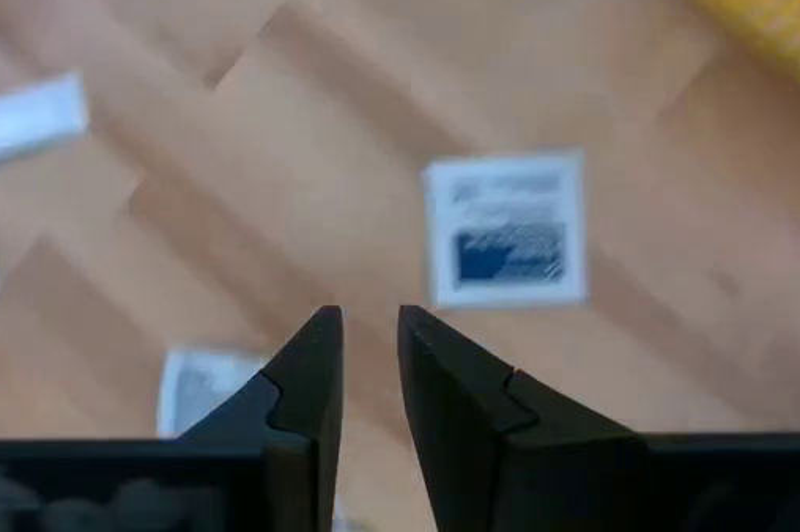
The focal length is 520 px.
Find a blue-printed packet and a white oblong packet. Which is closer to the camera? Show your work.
Blue-printed packet: pixel (504, 200), depth ≈ 17.7 cm
White oblong packet: pixel (32, 117), depth ≈ 20.2 cm
Compare the depths: 17.7 < 20.2
Closer: blue-printed packet
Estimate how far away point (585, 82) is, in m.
0.17
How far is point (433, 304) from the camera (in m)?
0.18
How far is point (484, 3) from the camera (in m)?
0.18
